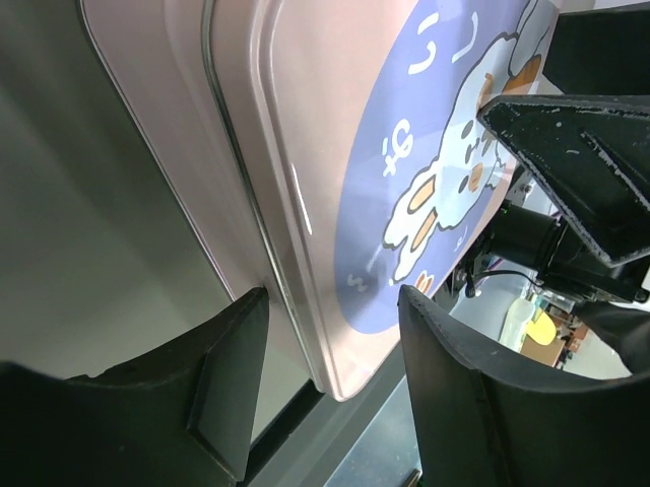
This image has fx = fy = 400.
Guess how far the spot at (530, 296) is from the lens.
84.0 centimeters
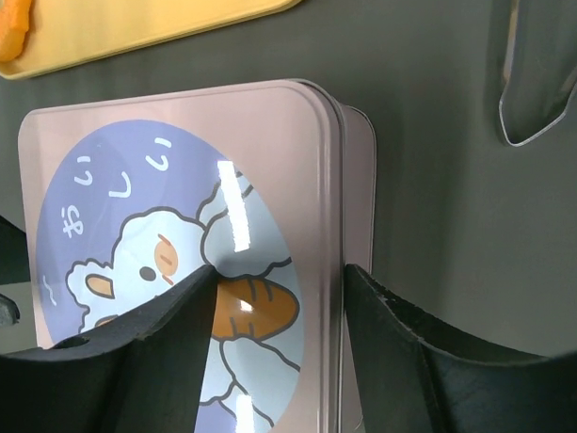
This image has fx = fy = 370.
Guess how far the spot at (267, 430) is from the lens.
14.7 centimeters
